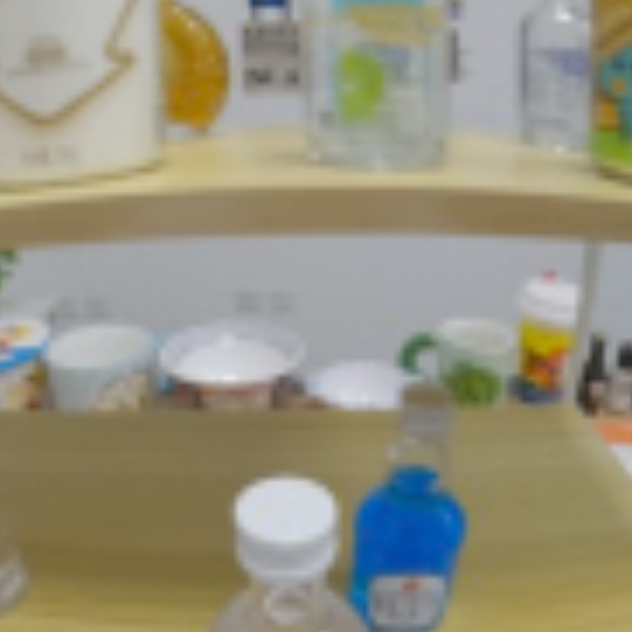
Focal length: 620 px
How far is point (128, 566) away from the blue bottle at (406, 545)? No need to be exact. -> about 13 cm
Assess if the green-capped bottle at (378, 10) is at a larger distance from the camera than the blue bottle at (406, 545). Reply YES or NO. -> NO
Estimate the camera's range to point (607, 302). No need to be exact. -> about 216 cm
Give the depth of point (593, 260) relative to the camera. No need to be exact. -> about 34 cm
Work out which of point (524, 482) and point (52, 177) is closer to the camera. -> point (52, 177)
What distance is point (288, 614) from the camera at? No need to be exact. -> about 9 cm
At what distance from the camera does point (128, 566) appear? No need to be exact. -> about 24 cm
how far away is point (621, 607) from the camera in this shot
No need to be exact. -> about 21 cm
